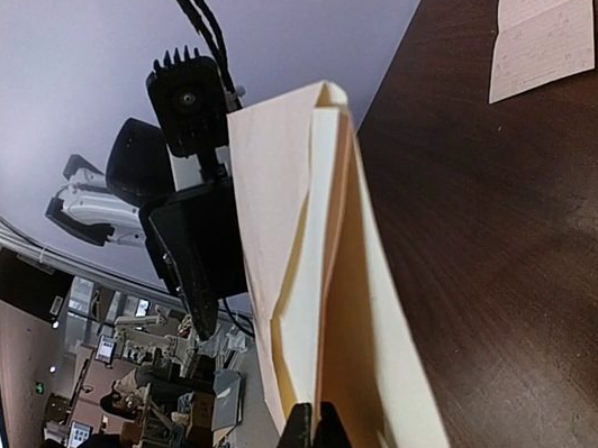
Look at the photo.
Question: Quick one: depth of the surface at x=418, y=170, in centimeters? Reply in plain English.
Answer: Somewhere near 46.5 cm.

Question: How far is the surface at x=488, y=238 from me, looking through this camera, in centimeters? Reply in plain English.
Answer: 31.9 cm.

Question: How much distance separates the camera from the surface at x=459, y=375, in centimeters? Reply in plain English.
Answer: Somewhere near 29.6 cm.

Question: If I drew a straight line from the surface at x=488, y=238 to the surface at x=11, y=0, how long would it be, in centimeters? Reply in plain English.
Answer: My estimate is 90.3 cm.

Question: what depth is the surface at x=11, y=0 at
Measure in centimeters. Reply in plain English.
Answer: Close to 52.0 cm.

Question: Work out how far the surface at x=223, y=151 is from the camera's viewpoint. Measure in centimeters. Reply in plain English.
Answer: Depth: 20.7 cm.

